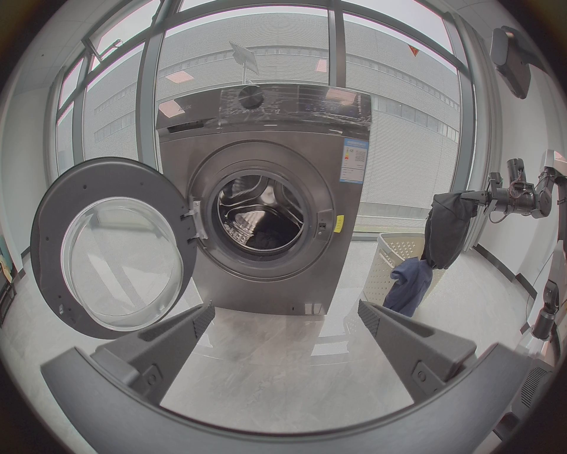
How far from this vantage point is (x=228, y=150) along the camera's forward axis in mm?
353

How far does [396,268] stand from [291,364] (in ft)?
1.702

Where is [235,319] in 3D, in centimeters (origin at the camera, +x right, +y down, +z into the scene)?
(-21.3, 41.9, 61.0)

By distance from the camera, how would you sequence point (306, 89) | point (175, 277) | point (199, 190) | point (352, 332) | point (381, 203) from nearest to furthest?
point (306, 89) < point (175, 277) < point (199, 190) < point (352, 332) < point (381, 203)

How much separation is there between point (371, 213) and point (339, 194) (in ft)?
3.625

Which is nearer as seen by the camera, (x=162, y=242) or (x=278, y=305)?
(x=162, y=242)

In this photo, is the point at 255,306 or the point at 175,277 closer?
the point at 175,277

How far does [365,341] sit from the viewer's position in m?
0.505

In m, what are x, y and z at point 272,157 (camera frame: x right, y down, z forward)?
(-0.027, -0.170, 0.364)

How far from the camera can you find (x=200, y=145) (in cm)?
34.3

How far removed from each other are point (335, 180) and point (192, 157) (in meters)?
0.383

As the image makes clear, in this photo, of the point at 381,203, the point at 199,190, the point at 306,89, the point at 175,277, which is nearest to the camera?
the point at 306,89

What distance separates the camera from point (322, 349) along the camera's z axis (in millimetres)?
494

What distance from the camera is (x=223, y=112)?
0.299 meters

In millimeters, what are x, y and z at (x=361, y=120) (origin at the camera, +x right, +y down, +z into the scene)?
(183, -247, 292)

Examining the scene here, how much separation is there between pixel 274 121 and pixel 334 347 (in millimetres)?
787

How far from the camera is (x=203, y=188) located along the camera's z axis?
406mm

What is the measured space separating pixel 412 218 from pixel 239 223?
1.660 meters

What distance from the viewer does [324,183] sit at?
15.00 inches

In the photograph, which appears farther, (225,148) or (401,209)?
(401,209)

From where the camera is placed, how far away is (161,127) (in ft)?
1.003

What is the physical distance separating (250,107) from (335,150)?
0.737 feet

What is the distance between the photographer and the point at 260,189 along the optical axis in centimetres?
65.9
